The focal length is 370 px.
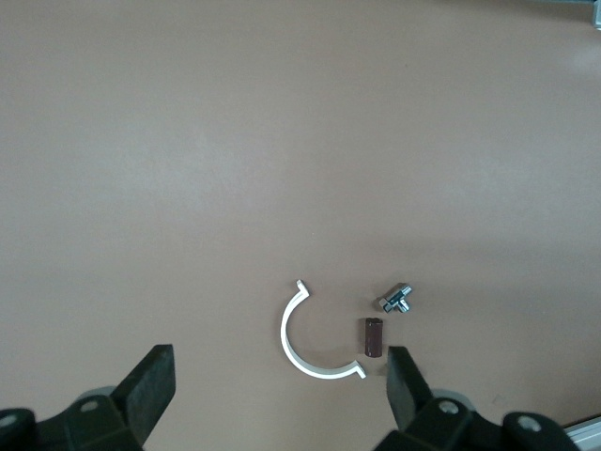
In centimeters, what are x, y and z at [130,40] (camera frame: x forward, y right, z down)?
(59.6, -28.5, -31.2)

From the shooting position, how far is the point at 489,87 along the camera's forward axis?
60.3 centimetres

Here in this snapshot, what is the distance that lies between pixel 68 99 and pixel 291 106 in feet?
1.23

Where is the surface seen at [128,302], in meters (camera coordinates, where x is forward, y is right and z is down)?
(0.633, -0.306, 0.127)

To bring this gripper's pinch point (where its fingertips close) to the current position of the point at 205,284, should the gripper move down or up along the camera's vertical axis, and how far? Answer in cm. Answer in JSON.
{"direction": "down", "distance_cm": 3.2}

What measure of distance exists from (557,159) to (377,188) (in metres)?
0.31

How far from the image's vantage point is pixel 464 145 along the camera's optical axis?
2.003ft

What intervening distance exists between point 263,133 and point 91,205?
319 mm

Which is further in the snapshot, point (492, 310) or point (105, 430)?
point (492, 310)

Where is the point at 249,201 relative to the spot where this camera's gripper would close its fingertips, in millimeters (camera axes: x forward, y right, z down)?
(454, -81, -110)

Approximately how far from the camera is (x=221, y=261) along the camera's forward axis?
627 millimetres

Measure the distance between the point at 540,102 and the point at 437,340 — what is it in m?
0.44

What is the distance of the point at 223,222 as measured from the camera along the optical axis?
62.1 centimetres

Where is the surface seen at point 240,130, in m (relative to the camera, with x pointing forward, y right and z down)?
(0.608, -0.105, -0.166)

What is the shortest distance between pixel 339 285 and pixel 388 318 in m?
0.10

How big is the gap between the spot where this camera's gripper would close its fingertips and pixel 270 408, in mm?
550

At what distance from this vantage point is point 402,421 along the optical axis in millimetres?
128

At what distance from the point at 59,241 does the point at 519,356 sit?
83.2 centimetres

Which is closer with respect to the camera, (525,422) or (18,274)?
(525,422)

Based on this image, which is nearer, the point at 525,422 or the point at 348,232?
the point at 525,422

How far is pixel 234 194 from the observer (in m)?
0.62

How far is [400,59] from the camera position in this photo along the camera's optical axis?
1.965ft

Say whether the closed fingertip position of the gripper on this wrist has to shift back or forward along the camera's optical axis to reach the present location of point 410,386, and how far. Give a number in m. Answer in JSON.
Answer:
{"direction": "back", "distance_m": 0.047}

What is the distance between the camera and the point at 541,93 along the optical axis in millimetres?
603

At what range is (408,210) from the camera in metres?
0.62
